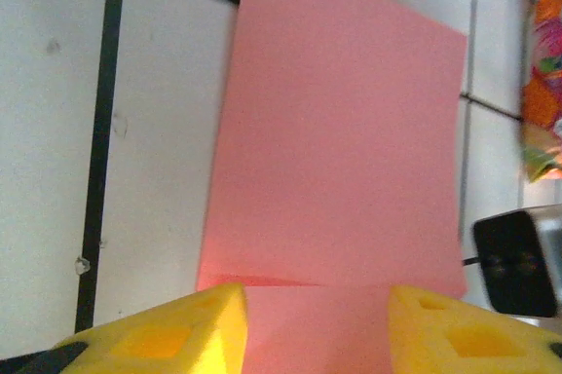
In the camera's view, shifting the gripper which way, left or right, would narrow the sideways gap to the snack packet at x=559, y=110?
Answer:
Right.
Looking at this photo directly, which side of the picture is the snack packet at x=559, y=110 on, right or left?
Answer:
Right.
